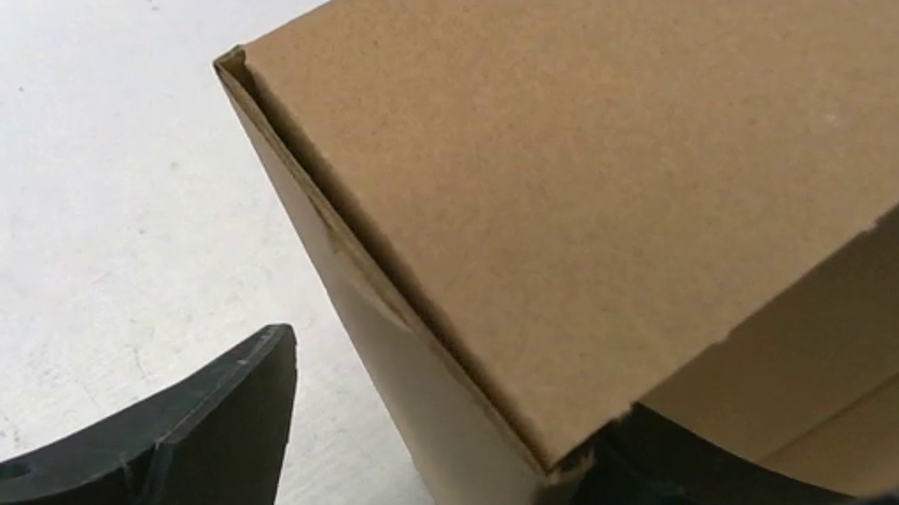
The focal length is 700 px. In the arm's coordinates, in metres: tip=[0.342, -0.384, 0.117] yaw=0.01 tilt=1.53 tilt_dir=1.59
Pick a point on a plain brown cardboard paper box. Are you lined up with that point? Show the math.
Plain brown cardboard paper box: pixel (578, 154)
Where the gripper would land if lowered straight down: (407, 347)
Gap right in the picture ≈ 0.029 m
Gap up in the picture ≈ -0.006 m (as if seen from straight overhead; perspective puts the point's pixel above the landing spot)
Picture right, in the arm's axes = (cos(yaw), sin(yaw)) = (cos(0.01), sin(0.01)) = (1.000, 0.010)
Picture up, in the arm's axes = (-sin(yaw), cos(yaw)) = (-0.010, 1.000)
Move = gap right × picture right + gap up × picture up = 0.029 × (1.000, 0.010) + (-0.006) × (-0.010, 1.000) = (0.029, -0.006) m
Goal = tip + move = (0.342, -0.384) + (0.029, -0.006) = (0.371, -0.390) m
Length of the move = √(0.029² + (-0.006)²) = 0.030 m
Lined up (within 0.02 m)? 0.030 ≥ 0.02, so no
